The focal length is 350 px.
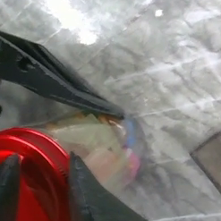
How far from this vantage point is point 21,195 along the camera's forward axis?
15.4 cm

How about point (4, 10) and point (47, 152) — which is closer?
point (47, 152)

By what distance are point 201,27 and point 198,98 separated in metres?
0.04

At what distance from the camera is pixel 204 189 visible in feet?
0.81

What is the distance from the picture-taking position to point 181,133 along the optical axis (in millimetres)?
247

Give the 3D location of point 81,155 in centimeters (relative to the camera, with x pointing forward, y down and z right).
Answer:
(18.3, 2.3, -1.6)

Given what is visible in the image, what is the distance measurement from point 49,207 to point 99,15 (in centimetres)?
15.4

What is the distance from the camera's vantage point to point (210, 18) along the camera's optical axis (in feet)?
0.76

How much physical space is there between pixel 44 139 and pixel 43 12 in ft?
0.47

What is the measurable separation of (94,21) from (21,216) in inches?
6.12

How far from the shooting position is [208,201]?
24.7 cm

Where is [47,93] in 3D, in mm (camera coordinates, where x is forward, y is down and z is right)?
(199, -10, -36)

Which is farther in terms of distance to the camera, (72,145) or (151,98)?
(151,98)

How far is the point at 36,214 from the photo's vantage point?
0.15m

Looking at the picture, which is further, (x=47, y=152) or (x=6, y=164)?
(x=47, y=152)

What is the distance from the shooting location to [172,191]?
0.835 ft

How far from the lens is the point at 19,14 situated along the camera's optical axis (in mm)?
278
